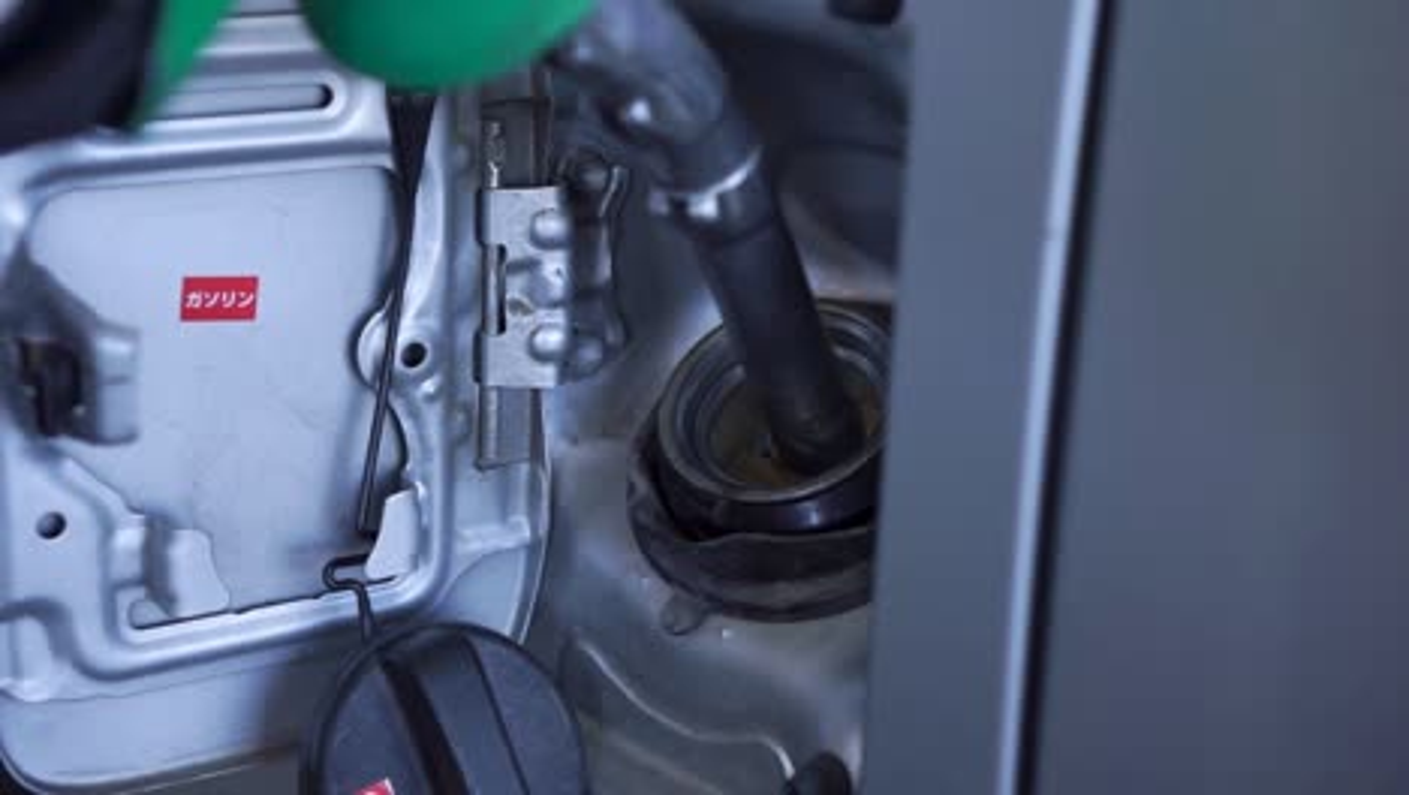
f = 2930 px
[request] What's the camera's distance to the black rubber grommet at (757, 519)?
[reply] 0.735 meters
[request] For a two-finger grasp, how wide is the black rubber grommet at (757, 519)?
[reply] 0.073 meters
